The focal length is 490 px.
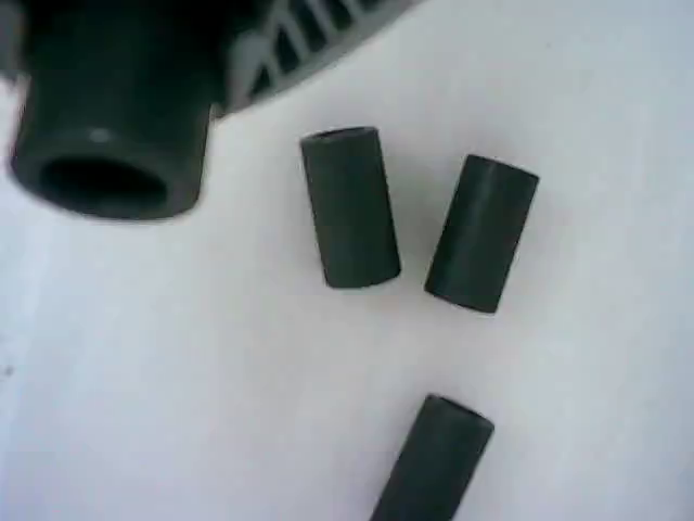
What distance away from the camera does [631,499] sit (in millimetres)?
226

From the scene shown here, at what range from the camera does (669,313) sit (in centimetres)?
24.1

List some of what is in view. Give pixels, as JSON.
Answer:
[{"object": "sleeves", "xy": [349, 206]}]

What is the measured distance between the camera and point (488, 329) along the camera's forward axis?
24.7 centimetres
